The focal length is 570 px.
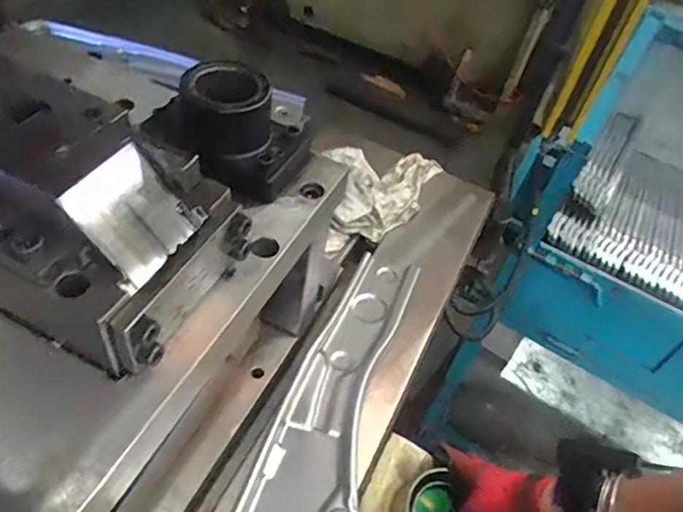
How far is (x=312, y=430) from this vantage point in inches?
22.58

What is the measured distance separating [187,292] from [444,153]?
2.232 metres

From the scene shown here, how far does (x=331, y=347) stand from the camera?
0.641 meters

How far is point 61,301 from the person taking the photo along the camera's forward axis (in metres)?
0.339

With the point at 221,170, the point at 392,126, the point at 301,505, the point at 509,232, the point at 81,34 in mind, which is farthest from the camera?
the point at 392,126

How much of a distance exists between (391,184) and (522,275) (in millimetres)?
355

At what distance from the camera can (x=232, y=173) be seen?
1.499 feet

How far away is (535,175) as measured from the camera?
1.003 metres

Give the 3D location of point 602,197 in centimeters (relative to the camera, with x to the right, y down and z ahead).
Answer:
(51.0, -11.4, 111.7)

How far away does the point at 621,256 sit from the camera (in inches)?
44.15

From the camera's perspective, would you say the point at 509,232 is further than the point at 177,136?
Yes

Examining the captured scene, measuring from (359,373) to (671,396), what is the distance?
68.0 centimetres

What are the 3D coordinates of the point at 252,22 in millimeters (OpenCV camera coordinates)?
(-426, -1124, 2746)

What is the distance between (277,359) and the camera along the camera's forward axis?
60.1cm

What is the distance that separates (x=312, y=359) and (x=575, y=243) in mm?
729

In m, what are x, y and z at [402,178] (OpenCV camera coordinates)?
(0.090, -0.114, 0.833)

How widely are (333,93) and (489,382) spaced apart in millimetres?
1674

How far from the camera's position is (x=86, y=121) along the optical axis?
14.34 inches

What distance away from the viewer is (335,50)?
8.367ft

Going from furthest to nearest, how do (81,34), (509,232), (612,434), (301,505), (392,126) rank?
(392,126)
(612,434)
(509,232)
(81,34)
(301,505)

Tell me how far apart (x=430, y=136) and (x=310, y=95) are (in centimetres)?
68.0

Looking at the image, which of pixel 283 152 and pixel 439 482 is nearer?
pixel 283 152

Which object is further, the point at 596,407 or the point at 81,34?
the point at 596,407
